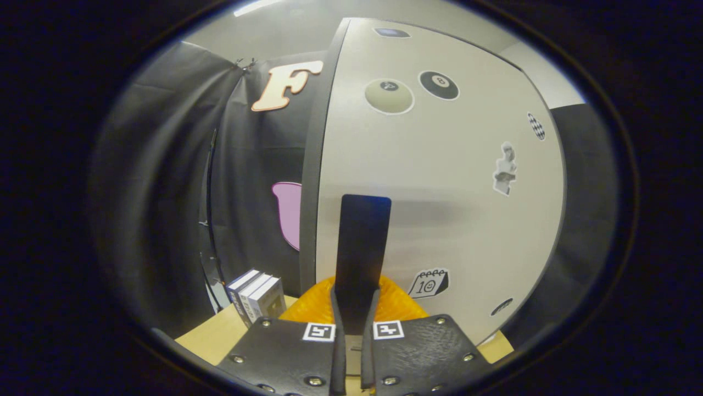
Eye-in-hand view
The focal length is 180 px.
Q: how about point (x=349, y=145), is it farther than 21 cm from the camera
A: No.
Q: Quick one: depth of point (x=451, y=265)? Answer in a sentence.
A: Point (x=451, y=265) appears at a camera distance of 14.3 cm.
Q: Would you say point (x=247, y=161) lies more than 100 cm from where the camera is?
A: No.
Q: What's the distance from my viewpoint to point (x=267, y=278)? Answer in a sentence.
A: Relative to the camera, point (x=267, y=278) sits at a depth of 43.5 cm.
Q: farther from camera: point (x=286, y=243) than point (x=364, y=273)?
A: Yes.
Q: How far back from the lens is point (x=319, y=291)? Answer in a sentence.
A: Seen from the camera, point (x=319, y=291) lies at a depth of 10.7 cm.
